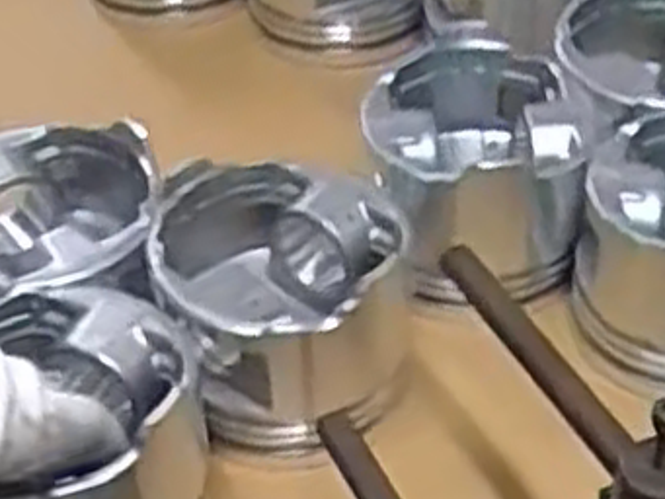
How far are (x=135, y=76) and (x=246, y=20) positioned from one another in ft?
0.25

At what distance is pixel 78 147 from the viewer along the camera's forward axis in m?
0.60

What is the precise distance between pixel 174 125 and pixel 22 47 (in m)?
0.10

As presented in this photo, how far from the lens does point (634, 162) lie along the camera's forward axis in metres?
0.58

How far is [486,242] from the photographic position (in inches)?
22.99

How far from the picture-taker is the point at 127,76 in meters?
0.82

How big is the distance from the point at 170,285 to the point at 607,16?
28.8cm

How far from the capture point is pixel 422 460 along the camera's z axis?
1.761 ft

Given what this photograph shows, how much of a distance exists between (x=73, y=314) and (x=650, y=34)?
1.087 feet

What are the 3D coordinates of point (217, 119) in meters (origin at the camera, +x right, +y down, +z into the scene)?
(-0.069, -0.077, 0.825)

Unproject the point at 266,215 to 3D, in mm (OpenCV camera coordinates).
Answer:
(-28, -14, 587)

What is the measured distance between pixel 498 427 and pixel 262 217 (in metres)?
0.14

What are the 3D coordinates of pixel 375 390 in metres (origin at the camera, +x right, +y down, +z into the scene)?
(0.017, 0.056, 0.538)

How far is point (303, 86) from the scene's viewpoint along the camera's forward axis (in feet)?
2.63

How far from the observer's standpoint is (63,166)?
0.60m

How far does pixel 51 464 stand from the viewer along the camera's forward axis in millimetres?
423

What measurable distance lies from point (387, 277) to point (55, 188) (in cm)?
17.8

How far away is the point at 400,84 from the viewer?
62.8 cm
